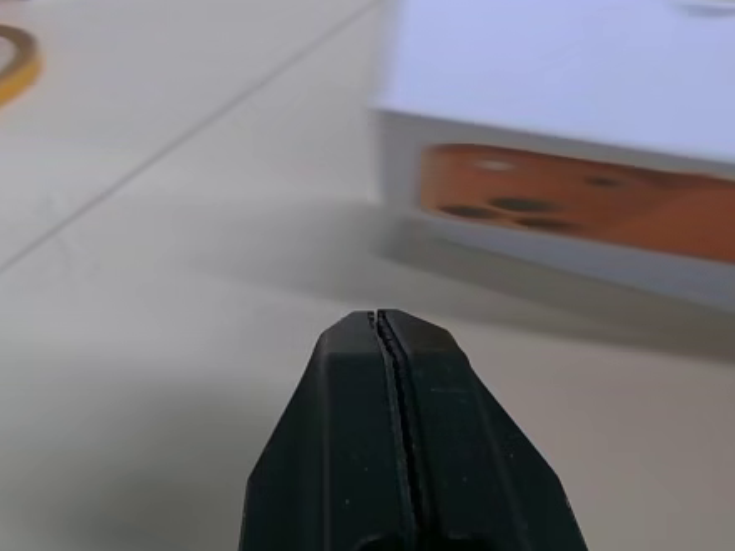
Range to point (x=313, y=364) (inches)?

3.0

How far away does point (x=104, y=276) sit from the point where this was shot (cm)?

23.2

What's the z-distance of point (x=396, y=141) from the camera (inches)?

7.3

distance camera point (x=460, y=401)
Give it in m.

0.070

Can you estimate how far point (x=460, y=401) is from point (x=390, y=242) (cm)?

17.2

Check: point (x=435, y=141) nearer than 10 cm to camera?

No

